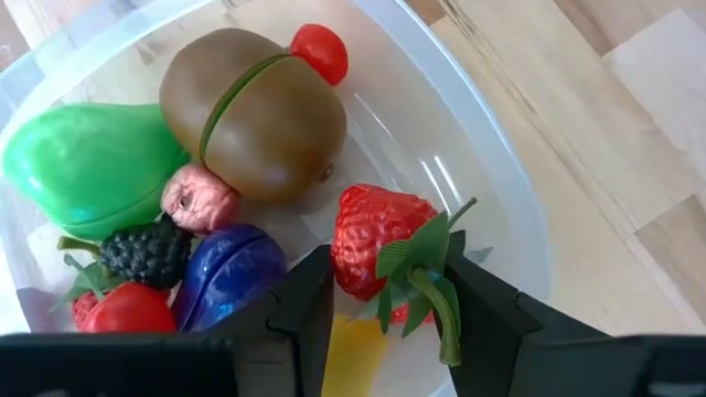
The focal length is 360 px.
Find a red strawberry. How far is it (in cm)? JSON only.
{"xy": [381, 216], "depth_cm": 9.0}
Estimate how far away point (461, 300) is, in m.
0.082
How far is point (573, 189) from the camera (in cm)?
14.8
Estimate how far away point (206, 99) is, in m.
0.111
